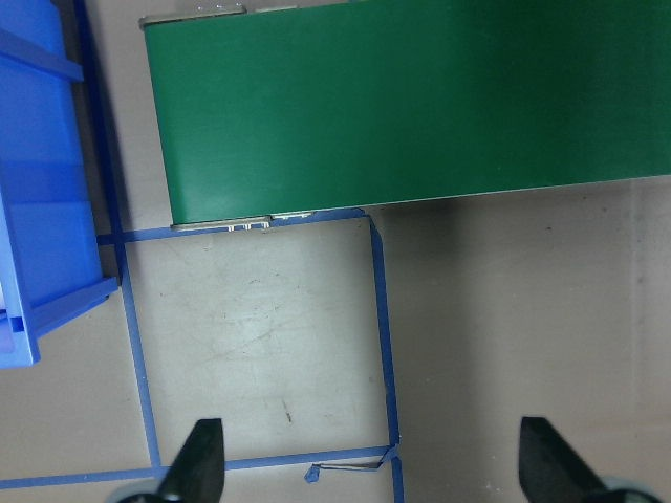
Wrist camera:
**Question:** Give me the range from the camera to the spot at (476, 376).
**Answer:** 18.6 in

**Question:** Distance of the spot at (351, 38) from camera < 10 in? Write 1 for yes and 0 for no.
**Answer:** 0

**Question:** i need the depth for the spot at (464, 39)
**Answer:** 14.3 in

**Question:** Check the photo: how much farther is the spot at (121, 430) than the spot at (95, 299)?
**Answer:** 2.5 in

